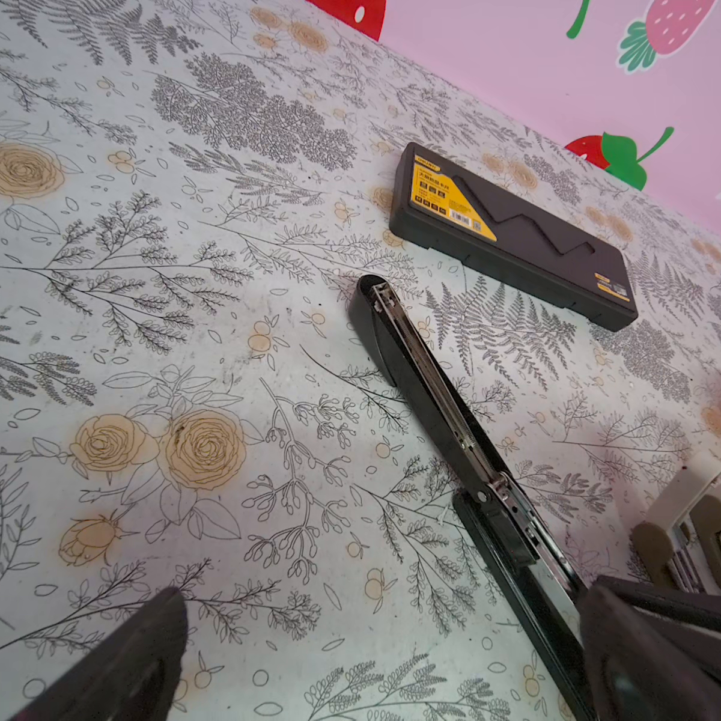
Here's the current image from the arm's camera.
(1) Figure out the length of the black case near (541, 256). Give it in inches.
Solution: around 10 in
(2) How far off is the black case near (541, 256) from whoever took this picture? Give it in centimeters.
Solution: That's 36 cm.
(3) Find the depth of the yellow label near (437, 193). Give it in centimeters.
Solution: Roughly 33 cm.
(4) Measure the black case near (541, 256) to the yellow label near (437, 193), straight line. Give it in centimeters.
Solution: Straight line: 11 cm.
